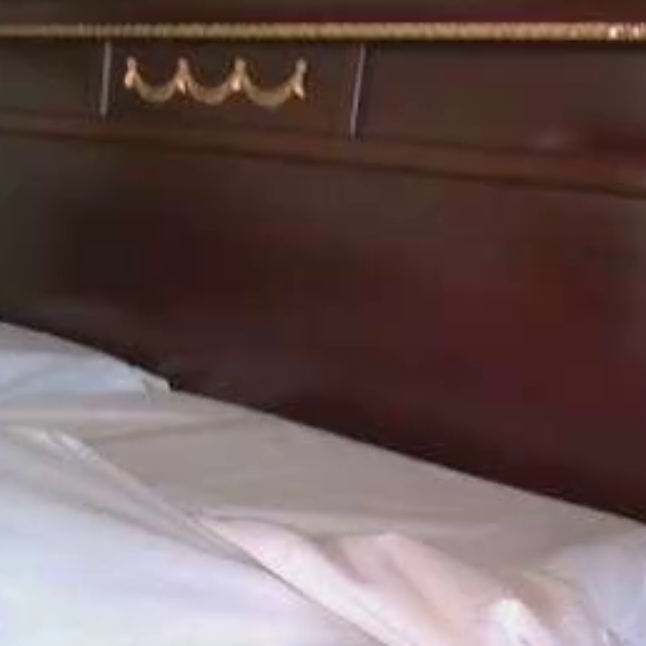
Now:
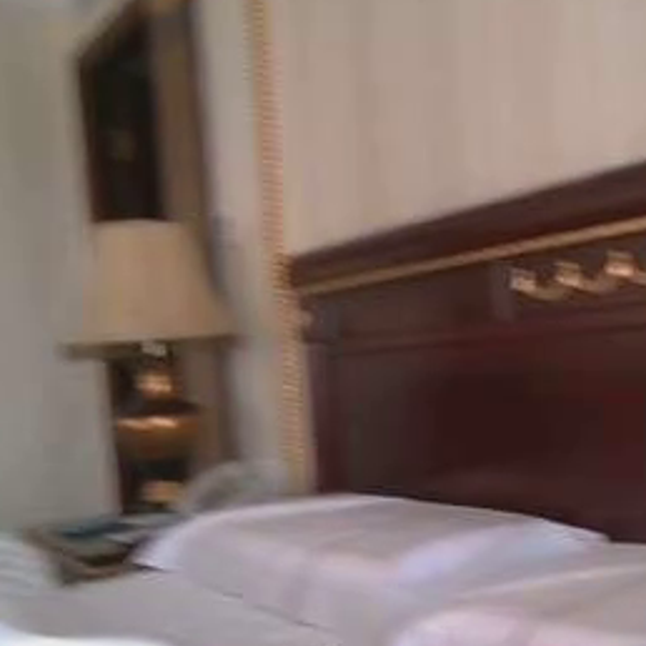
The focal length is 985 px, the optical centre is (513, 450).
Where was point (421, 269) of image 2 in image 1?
[16, 32]
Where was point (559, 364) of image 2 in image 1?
[157, 179]
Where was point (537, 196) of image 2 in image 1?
out of view
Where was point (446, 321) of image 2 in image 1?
[37, 104]
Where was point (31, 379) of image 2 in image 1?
out of view
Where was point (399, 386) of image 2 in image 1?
out of view
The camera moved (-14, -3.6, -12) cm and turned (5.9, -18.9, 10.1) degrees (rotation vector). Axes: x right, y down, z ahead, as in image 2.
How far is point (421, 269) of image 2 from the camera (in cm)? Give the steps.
Same point in image 1: (16, 32)
Lens distortion: too large to triangulate
Depth ≈ 179.4 cm
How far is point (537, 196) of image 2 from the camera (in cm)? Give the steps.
Same point in image 1: out of view, so can't triangulate
Depth ≈ 151.6 cm
